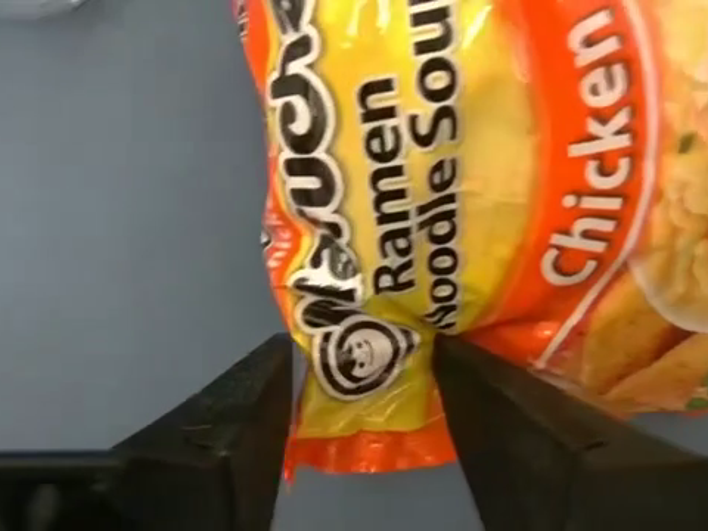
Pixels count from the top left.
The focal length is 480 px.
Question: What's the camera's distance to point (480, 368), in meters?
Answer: 0.086 m

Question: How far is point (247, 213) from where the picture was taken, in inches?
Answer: 4.8 in

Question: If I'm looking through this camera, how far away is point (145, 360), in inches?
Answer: 5.0 in

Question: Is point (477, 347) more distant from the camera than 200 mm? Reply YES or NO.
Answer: NO

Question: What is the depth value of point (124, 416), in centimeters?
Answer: 13.0 cm

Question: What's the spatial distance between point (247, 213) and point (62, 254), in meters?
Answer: 0.051 m

